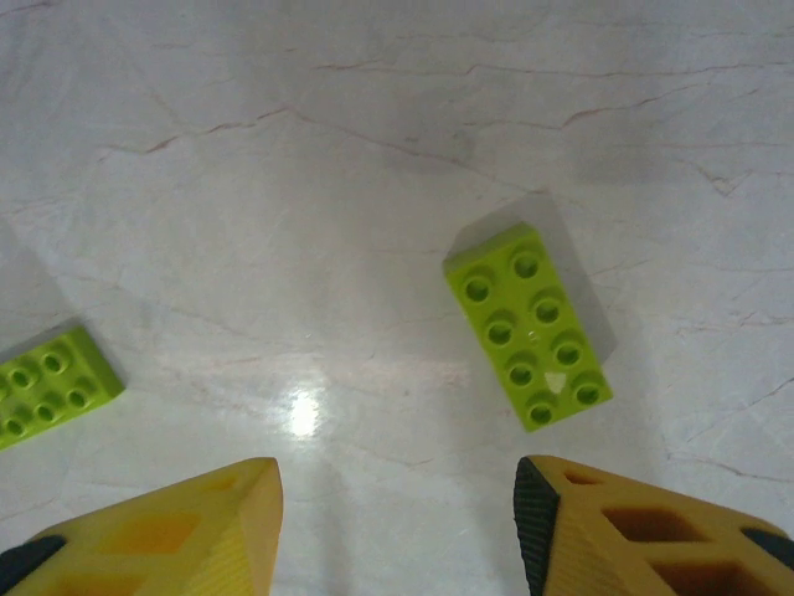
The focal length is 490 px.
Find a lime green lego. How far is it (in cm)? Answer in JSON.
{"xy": [505, 284], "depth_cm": 15.2}
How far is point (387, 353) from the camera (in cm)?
18.3
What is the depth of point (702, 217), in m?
0.16
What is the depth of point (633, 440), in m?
0.19
